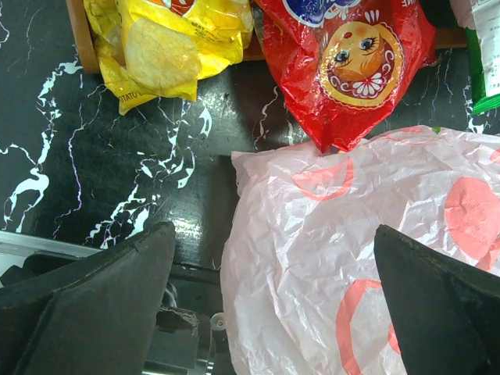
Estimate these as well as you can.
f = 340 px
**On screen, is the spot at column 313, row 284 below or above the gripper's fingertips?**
below

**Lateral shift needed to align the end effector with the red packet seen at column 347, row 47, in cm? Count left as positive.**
-5.8

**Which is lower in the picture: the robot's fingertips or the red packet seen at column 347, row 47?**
the robot's fingertips

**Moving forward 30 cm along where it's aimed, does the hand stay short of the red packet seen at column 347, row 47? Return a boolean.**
false

